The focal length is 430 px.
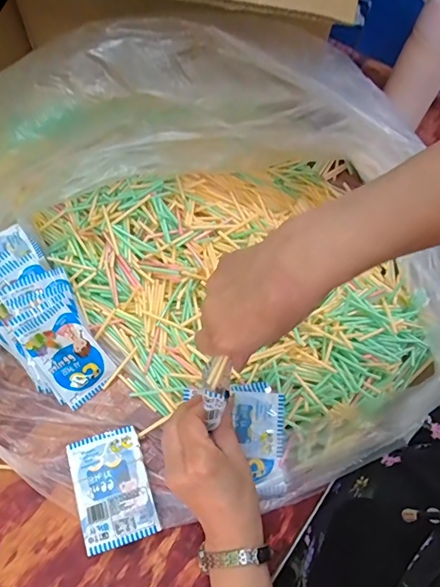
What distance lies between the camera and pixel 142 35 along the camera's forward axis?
43.3cm

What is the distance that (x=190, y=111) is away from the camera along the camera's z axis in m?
0.453

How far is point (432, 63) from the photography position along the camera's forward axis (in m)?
0.611

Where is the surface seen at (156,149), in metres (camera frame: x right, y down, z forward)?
(-0.071, -0.157, 0.483)

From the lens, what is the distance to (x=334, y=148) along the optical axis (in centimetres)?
54.5

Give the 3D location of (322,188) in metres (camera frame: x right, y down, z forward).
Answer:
(0.137, -0.140, 0.601)

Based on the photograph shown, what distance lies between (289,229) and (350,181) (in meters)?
0.410

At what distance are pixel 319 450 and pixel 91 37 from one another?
468 mm

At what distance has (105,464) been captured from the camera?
397 mm

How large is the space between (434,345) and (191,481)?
0.327 m

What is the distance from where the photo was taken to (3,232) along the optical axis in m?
0.514

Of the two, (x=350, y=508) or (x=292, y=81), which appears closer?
(x=350, y=508)

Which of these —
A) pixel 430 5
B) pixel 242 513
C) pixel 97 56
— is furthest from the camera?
pixel 430 5

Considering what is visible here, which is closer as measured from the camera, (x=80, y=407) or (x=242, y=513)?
(x=242, y=513)

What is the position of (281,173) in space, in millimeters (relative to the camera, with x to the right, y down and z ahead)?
(86, -168, 628)

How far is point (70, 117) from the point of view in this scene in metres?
0.430

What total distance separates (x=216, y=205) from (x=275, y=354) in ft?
0.627

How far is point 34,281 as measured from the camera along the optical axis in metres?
0.465

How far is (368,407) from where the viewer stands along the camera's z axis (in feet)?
1.472

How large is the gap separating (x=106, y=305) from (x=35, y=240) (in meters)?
0.116

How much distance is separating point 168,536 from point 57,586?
11.1 cm

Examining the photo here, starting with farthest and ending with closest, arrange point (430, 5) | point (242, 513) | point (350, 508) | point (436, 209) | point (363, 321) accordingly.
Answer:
point (430, 5) → point (363, 321) → point (350, 508) → point (242, 513) → point (436, 209)
